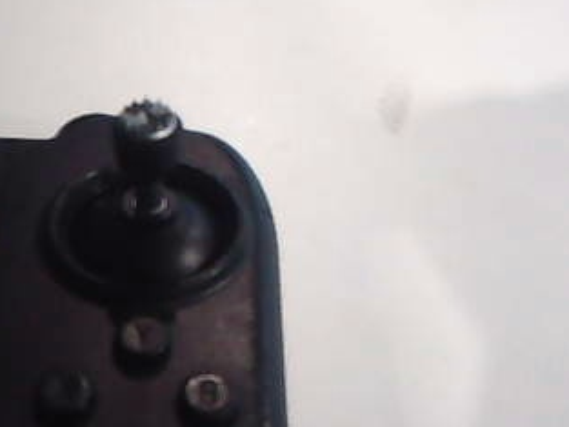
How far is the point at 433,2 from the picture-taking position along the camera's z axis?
24.1cm

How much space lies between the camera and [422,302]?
0.573 ft

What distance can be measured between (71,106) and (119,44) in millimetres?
26

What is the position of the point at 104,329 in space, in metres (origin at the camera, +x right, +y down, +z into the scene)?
(-0.025, 0.016, 0.113)

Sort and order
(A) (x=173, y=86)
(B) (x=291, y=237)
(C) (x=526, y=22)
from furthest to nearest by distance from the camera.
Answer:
(C) (x=526, y=22) > (A) (x=173, y=86) > (B) (x=291, y=237)

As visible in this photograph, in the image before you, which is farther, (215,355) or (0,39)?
(0,39)

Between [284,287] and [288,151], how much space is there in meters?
0.040

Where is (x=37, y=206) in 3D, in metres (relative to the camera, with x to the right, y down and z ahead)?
(-0.040, -0.001, 0.130)

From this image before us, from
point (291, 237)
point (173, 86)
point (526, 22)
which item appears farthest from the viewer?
point (526, 22)

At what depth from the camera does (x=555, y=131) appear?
211 millimetres

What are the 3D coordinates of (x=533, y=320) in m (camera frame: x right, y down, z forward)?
(0.050, 0.022, 0.175)

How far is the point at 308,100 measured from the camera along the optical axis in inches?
8.29

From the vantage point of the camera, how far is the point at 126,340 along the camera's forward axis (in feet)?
0.362

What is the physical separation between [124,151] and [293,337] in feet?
0.216

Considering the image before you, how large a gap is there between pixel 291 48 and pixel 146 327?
12.7 centimetres

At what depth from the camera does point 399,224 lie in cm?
18.8

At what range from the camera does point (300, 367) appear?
0.162 meters

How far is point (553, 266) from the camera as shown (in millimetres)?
185

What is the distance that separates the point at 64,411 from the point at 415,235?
4.05 inches

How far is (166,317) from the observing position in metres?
0.116

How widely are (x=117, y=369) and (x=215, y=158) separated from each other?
0.044m

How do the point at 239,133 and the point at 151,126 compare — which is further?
the point at 239,133

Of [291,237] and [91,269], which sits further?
[291,237]
